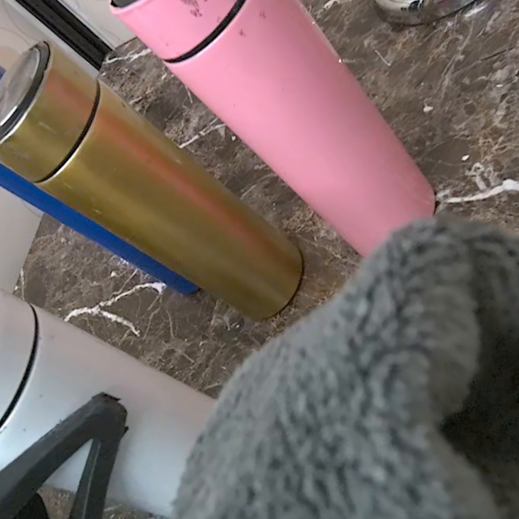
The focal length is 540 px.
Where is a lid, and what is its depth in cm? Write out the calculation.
Pixel: (43, 103)
Edge pixels: (5, 165), (73, 60)
Size in pixels = sqrt((73 - 5)^2 + (165 - 60)^2) = 125 px
True size ≈ 5.9 cm
Depth = focal length * true size / size in pixels = 540 * 5.9 / 125 = 25.5 cm
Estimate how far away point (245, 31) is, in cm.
22.6
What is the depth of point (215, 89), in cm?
24.7
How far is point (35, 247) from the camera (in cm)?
73.0
